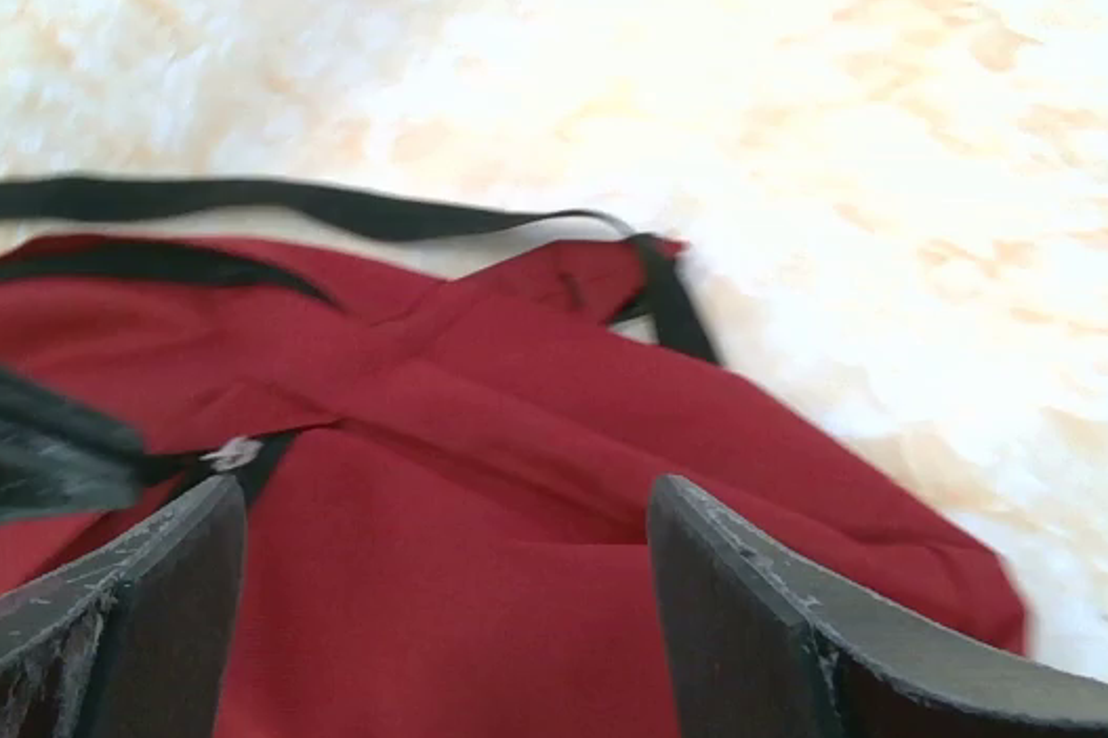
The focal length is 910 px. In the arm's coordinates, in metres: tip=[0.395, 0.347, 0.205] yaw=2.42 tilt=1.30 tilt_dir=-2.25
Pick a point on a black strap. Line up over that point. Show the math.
Black strap: pixel (72, 198)
Going straight down, the gripper lands at: (528, 648)
Offset right in the image ≈ -0.207 m
Offset up in the image ≈ 0.203 m
Image right, in the arm's axes = (cos(yaw), sin(yaw)) = (cos(2.42), sin(2.42)) = (-0.751, 0.661)
Image up, in the arm's axes = (-sin(yaw), cos(yaw)) = (-0.661, -0.751)
Move = offset right × image right + offset up × image up = -0.207 × (-0.751, 0.661) + 0.203 × (-0.661, -0.751) = (0.021, -0.289) m
Target = tip + move = (0.395, 0.347) + (0.021, -0.289) = (0.416, 0.058) m
Distance to move = √(0.021² + (-0.289)²) = 0.290 m
Lined up already (within 0.02 m)? 0.290 ≥ 0.02, so no
